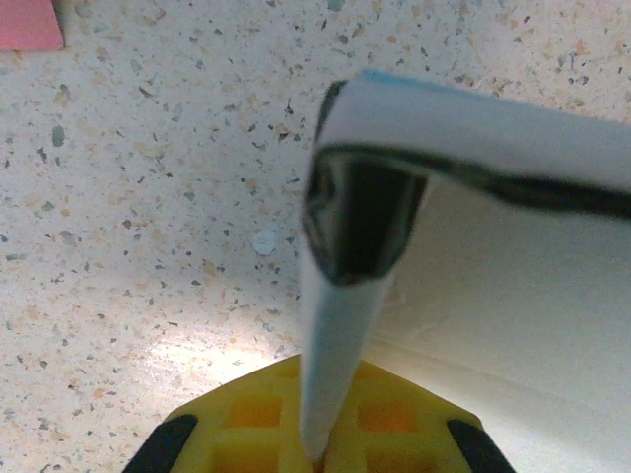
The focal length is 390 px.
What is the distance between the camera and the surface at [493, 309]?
0.118 m.
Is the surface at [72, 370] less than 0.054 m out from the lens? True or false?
False.
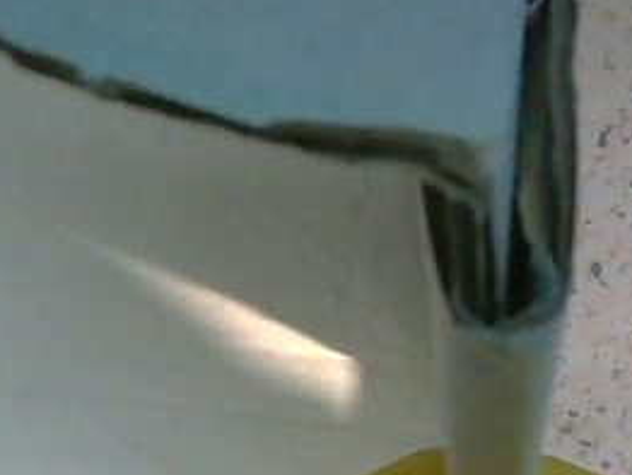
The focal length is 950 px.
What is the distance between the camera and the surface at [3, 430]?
0.181 m.
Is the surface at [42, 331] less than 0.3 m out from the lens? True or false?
True.
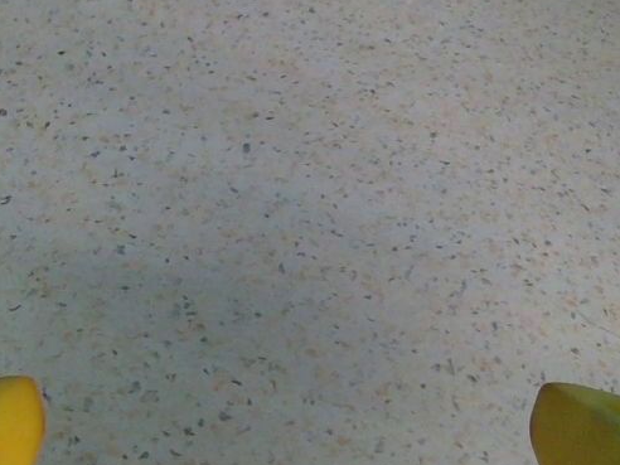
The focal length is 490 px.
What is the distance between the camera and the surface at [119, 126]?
0.201 m.
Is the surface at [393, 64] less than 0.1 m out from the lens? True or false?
False.
